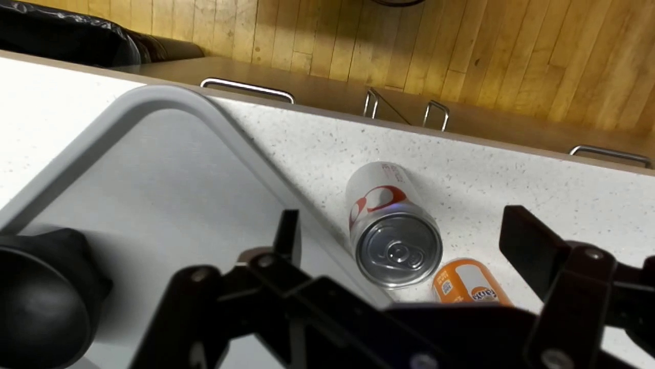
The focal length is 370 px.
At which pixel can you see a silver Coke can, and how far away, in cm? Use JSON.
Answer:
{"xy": [378, 191], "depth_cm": 25.7}

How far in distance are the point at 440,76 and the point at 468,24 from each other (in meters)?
0.16

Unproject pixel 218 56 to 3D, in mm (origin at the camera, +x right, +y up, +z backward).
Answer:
(-333, 366, -1103)

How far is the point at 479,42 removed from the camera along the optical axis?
112.2cm

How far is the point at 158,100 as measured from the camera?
28.3cm

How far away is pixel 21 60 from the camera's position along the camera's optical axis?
0.943ft

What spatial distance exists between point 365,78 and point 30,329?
1001mm

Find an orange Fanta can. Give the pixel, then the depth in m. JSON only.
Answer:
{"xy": [468, 281], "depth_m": 0.318}

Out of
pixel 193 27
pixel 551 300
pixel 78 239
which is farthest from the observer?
pixel 193 27

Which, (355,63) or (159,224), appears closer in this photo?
(159,224)

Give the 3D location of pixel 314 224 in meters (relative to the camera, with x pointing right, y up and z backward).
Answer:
(-0.014, -0.037, -0.318)

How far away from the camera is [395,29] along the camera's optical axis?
110.2 centimetres

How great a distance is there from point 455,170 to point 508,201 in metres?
0.06

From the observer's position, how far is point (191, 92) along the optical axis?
0.28m

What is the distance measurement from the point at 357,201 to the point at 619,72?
1.31m

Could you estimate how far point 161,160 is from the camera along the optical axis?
0.31m

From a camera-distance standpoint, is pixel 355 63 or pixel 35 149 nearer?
pixel 35 149

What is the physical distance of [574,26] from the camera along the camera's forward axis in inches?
43.93

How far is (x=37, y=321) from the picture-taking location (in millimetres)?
337
